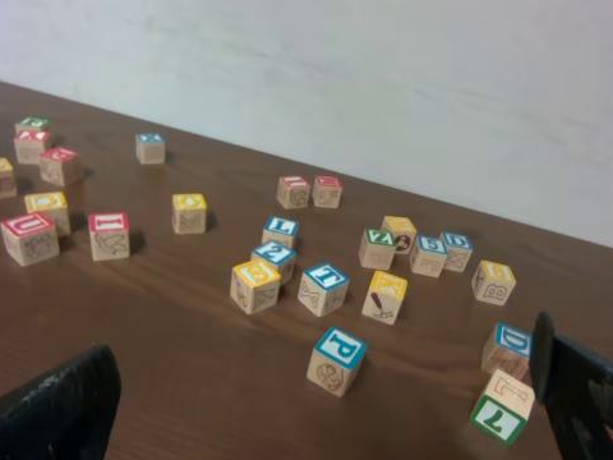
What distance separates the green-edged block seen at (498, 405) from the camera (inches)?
11 inches
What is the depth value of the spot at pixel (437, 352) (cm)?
35 centimetres
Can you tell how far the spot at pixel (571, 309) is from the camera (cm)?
43 centimetres
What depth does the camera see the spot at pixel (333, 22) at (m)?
0.54 metres
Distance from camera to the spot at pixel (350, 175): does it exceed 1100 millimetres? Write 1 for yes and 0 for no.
0
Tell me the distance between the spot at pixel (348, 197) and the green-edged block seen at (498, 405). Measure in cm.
34 centimetres
